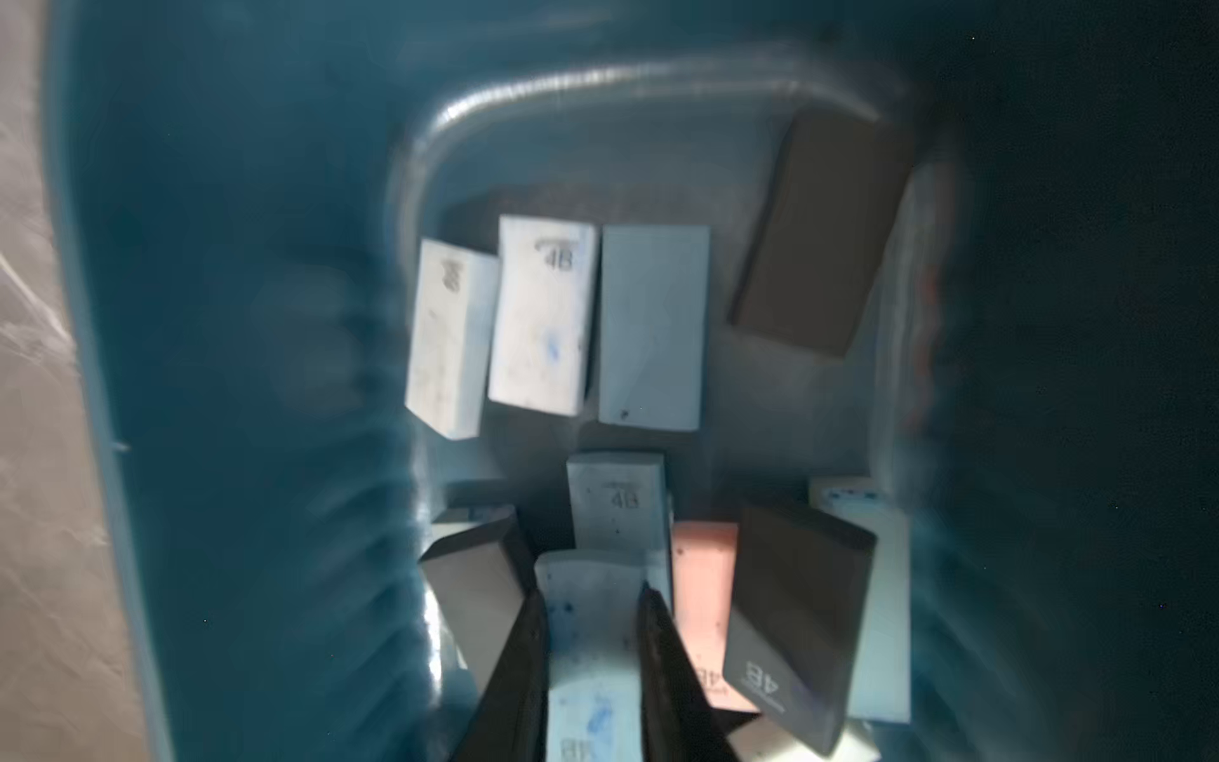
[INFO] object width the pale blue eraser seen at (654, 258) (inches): 1
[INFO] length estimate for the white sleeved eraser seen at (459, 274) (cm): 5
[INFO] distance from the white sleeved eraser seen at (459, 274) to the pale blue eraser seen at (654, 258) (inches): 2
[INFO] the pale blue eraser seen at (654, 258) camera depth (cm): 10
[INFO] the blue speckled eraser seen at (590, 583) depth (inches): 3
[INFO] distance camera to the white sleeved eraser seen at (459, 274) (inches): 4
